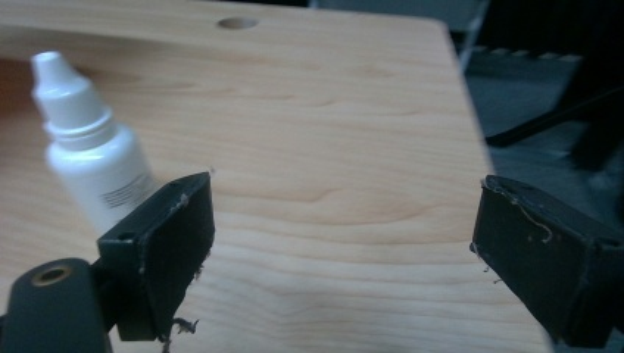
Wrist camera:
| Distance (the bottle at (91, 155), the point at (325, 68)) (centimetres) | 22.0 |
